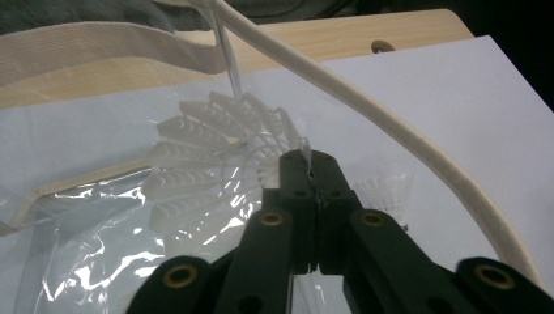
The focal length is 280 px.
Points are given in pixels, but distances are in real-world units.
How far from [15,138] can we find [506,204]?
0.584 m

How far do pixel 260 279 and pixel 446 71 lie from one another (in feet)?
1.758

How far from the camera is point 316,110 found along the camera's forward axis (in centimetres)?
36.9

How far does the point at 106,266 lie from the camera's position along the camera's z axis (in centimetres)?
24.3

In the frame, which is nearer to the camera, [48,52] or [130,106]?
[48,52]

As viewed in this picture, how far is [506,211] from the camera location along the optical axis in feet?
1.243

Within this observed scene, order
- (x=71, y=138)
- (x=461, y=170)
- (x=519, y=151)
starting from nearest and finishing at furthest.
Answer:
(x=461, y=170), (x=71, y=138), (x=519, y=151)

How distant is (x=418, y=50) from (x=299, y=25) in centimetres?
20.7

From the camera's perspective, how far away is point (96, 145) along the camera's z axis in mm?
283

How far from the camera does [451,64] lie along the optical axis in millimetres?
485

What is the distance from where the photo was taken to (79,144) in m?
0.280

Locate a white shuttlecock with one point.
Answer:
(216, 157)

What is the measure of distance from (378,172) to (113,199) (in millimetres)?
296

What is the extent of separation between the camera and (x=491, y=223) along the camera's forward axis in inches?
3.83

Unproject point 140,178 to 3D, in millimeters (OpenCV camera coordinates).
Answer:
(-134, 22, 278)

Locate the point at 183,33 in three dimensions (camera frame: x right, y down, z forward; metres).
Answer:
(-0.052, -0.069, 0.159)

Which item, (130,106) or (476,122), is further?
(476,122)

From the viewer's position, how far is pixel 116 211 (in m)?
0.262
